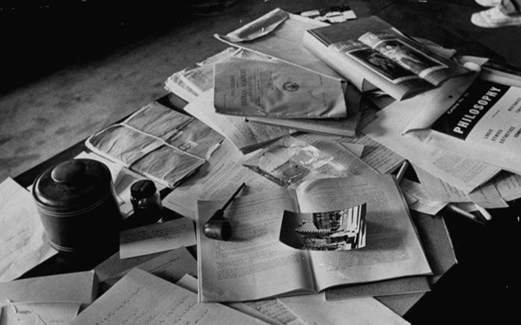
| the photo in open book at <325, 230> vs the open book at <306, 268> bigger | The open book |
| the pamphlet at <276, 91> distance to camera | 4.9 feet |
| the tobacco canister measured width | 0.5 feet |
| the magazine at <380, 56> len | 1.0 feet |
| the magazine at <380, 56> or the open book at <306, 268> in front | The open book |
